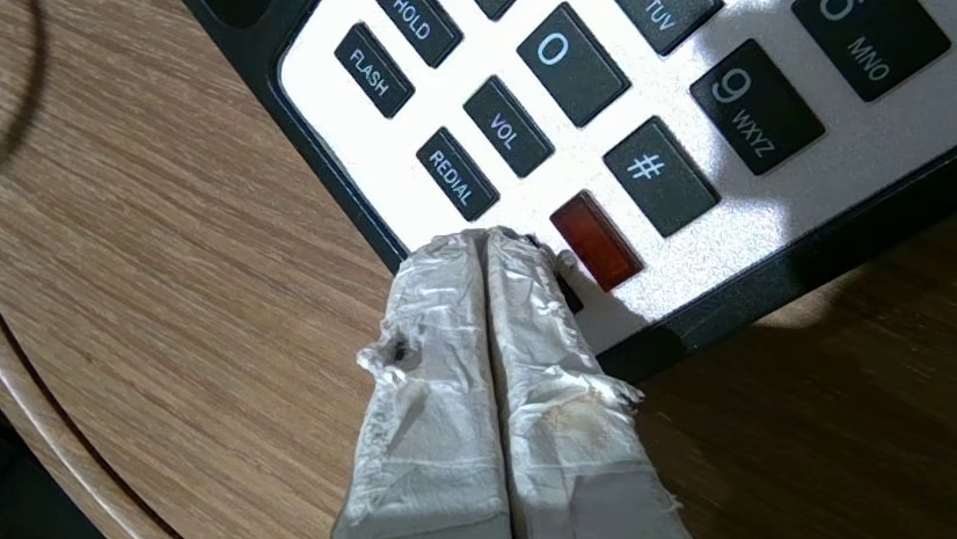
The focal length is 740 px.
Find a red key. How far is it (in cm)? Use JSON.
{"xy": [594, 239], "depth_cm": 11.4}
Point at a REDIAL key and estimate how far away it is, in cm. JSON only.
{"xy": [457, 176], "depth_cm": 12.1}
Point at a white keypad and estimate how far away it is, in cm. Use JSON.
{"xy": [654, 80], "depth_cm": 9.9}
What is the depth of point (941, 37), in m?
0.082
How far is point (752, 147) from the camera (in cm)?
9.7
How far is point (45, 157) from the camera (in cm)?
22.0
